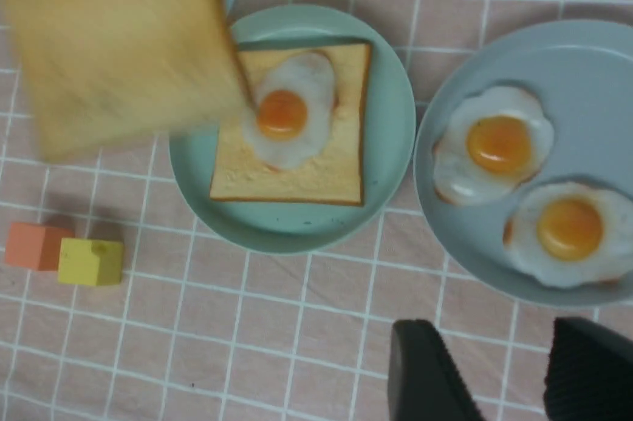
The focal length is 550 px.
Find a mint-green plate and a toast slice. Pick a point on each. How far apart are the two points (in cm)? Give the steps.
Mint-green plate: at (273, 228), depth ~ 41.9 cm
Toast slice: at (133, 70), depth ~ 28.1 cm
Gap across the image ~ 10.8 cm
Depth gap = 41.9 - 28.1 = 13.8 cm
Total distance = sqrt(gap across the image**2 + depth gap**2) = sqrt(10.8**2 + 13.8**2) = 17.5 cm
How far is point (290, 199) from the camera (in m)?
0.402
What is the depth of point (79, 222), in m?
0.469
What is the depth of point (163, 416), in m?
0.433
